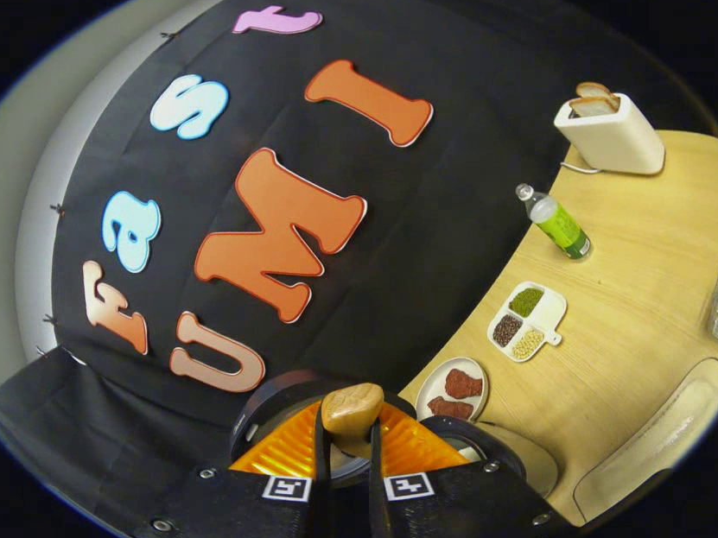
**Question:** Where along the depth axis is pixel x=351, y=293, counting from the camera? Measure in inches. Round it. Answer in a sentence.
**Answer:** Pixel x=351, y=293 has a depth from the camera of 26 inches.

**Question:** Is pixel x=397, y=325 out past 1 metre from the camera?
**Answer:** nope

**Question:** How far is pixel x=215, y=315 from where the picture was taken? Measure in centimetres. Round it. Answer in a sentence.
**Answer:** The depth of pixel x=215, y=315 is 65 centimetres.

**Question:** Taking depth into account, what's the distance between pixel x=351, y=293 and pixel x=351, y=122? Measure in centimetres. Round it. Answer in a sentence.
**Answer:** Taking depth into account, pixel x=351, y=293 and pixel x=351, y=122 are 46 centimetres apart.

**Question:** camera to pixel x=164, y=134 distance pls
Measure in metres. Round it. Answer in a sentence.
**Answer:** Pixel x=164, y=134 lies at roughly 0.50 metres from the camera.

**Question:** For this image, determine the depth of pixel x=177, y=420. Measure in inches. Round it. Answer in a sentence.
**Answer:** The distance from the camera to pixel x=177, y=420 is 28 inches.

